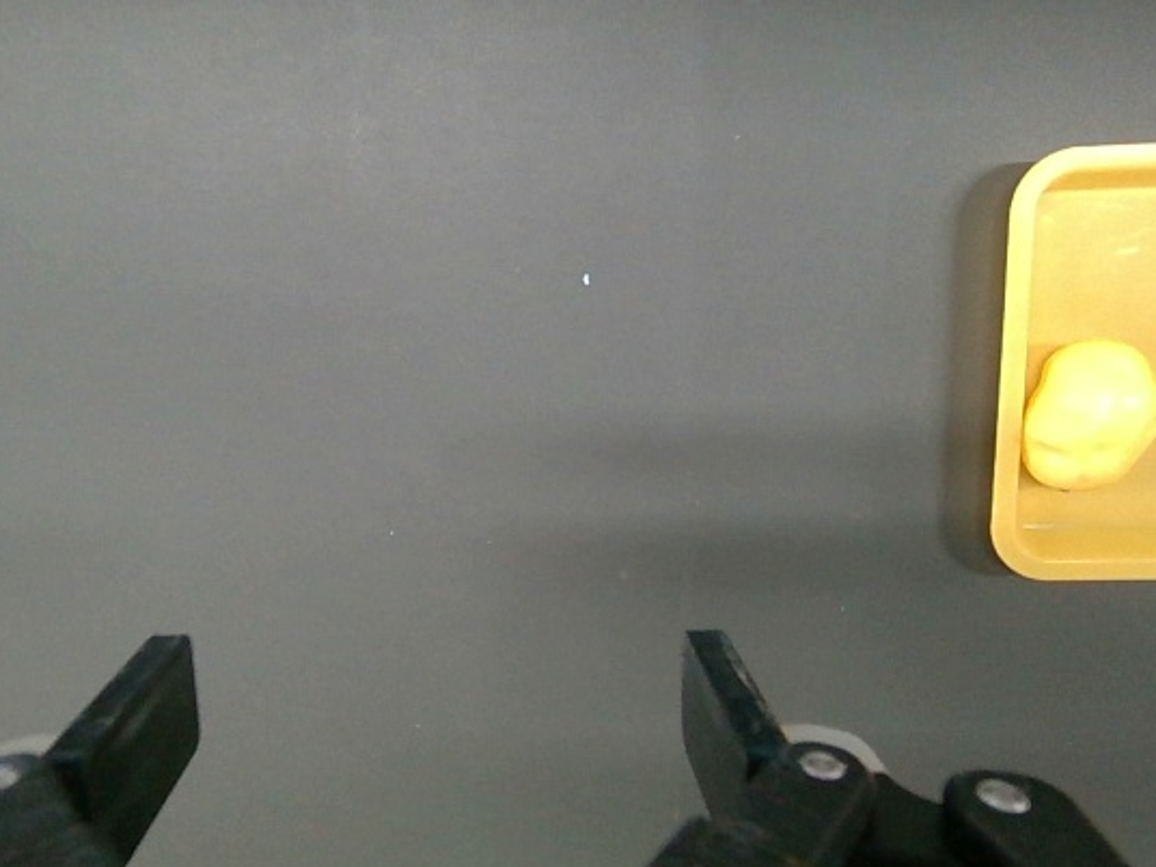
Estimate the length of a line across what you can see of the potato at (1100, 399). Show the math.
Actual span ≈ 9.1 cm
Edge pixels: (1059, 488), (1127, 344)
Span in pixels = √((1127 - 1059)² + (488 - 344)²) = 159 px
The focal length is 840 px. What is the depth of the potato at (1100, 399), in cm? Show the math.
Depth = focal length × actual span / span in pixels = 840 × 9.1 / 159 = 48.1 cm
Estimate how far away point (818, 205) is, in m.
0.514
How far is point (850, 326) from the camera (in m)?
0.524
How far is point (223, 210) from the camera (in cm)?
53.8
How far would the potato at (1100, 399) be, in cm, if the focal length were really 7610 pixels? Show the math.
Depth = focal length × actual span / span in pixels = 7610 × 9.1 / 159 = 435.5 cm
